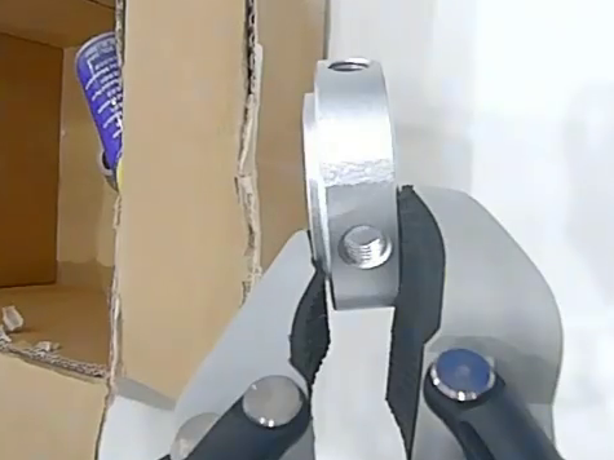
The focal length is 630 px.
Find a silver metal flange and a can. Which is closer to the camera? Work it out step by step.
Silver metal flange: at (345, 111), depth ≈ 11.5 cm
Can: at (98, 54), depth ≈ 45.2 cm
Comparison: 11.5 < 45.2
Closer to the camera: silver metal flange
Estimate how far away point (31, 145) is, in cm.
54.8
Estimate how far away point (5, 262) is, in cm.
53.2
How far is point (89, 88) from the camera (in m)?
0.454
